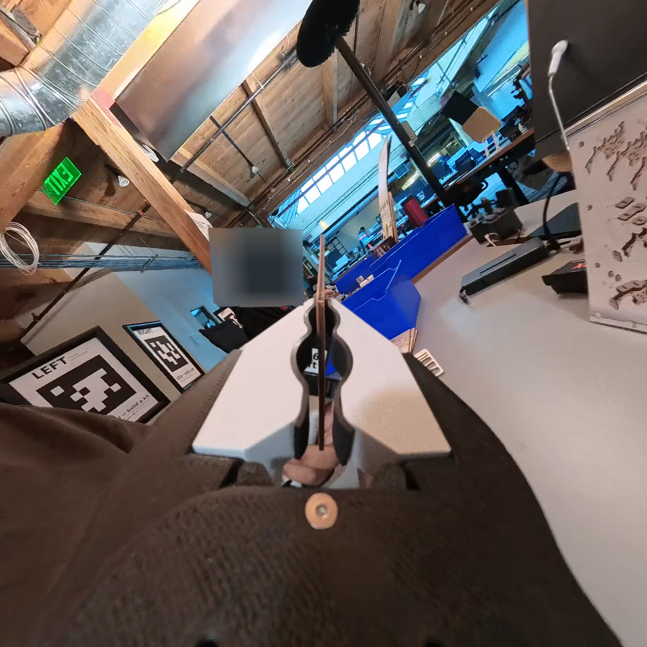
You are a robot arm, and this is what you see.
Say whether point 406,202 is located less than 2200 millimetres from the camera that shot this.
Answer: yes
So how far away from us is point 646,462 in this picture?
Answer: 154 millimetres
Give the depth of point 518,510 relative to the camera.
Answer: 54 millimetres
